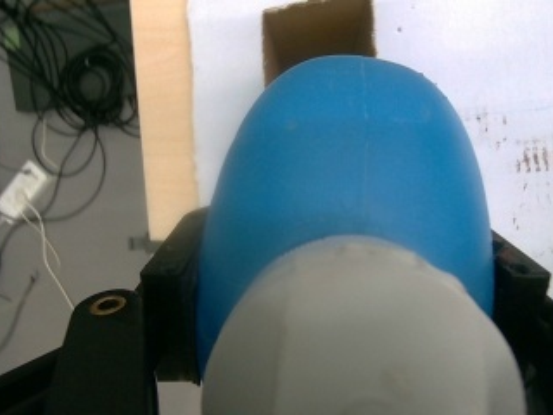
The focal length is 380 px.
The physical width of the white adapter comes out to 10 cm.
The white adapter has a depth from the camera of 127 cm.
